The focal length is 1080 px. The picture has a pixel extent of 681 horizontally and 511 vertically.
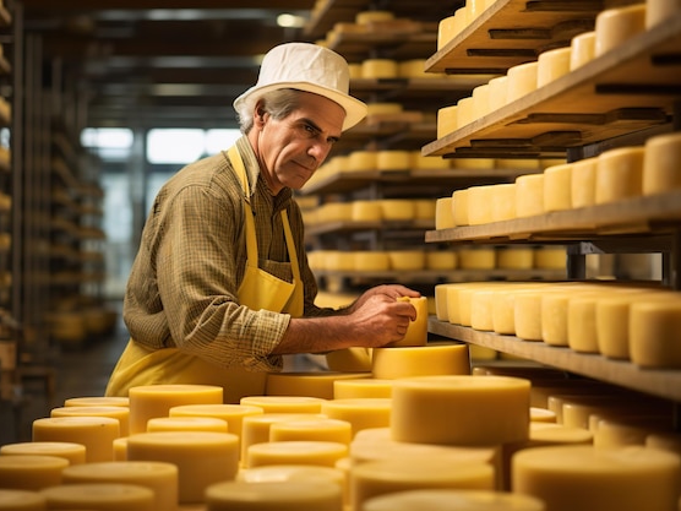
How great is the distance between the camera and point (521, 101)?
2698 millimetres

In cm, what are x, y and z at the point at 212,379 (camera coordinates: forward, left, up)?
(330, 39, -38)

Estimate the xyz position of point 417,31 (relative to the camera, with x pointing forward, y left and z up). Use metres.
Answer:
(6.74, -0.48, 1.40)

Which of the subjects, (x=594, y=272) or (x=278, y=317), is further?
(x=594, y=272)

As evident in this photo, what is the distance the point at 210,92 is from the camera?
19.1 metres

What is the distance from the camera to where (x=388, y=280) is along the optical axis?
22.6ft

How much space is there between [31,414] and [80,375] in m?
2.66

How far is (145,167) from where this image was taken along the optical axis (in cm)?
2058

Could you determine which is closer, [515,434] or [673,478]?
[673,478]

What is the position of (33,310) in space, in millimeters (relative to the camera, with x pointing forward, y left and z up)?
(11699, 3323, -597)

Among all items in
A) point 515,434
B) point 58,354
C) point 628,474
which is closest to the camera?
point 628,474

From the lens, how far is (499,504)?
1.67 metres

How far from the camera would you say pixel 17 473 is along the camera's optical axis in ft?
7.22

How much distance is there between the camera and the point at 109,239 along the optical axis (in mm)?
20817

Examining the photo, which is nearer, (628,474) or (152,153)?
(628,474)

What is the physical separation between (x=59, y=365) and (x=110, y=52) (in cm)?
506

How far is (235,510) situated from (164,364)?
1.57 m

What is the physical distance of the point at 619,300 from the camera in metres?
2.15

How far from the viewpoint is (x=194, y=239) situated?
3.12 meters

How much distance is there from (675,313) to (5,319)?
6.70 meters

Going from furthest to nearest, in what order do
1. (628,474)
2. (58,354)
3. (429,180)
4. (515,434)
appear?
(58,354) → (429,180) → (515,434) → (628,474)

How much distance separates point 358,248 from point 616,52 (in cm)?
594

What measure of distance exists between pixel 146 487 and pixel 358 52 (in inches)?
216
